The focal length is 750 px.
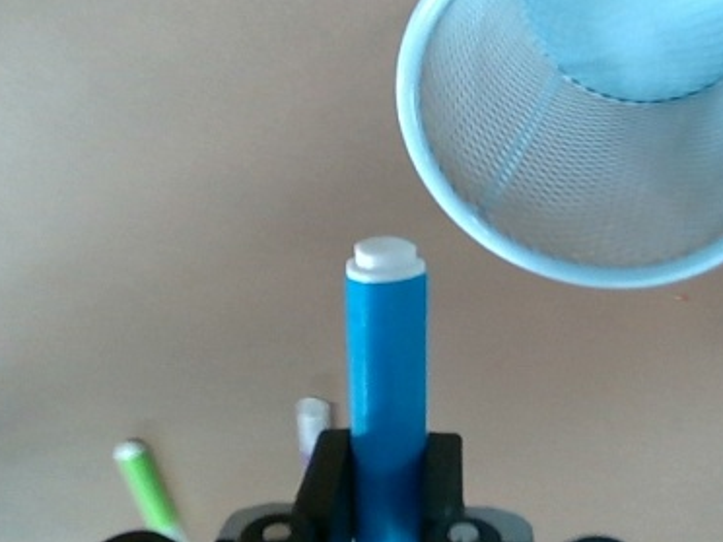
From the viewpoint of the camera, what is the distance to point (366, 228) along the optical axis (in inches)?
13.47

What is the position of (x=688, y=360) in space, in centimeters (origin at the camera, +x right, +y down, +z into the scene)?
(13.7, 3.8, 30.6)

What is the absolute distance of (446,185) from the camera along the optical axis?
0.609ft

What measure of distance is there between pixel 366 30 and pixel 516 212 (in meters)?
0.117

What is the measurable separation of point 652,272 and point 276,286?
0.249 metres

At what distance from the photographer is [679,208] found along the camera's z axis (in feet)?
0.612

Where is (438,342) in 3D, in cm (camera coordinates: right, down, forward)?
(3.8, 3.5, 36.8)

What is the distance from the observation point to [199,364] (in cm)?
47.6

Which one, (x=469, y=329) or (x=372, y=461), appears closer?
(x=372, y=461)

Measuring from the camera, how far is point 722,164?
0.608 feet

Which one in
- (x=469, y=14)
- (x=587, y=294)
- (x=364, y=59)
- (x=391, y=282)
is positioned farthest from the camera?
(x=587, y=294)

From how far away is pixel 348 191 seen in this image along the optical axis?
1.090 ft

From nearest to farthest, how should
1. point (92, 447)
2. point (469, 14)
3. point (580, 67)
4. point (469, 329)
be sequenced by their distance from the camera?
1. point (469, 14)
2. point (580, 67)
3. point (469, 329)
4. point (92, 447)

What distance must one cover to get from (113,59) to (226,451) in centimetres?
28.6

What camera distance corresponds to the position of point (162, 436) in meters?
0.557

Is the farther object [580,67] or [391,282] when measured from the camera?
[580,67]

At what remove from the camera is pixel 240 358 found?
45.3 cm

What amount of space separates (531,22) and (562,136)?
0.043 metres

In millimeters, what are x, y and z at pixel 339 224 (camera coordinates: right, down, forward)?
(-9, -22, 348)

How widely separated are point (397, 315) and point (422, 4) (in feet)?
0.224

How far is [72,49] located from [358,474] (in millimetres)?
280

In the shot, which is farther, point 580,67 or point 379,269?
point 580,67

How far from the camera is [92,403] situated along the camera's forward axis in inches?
22.57
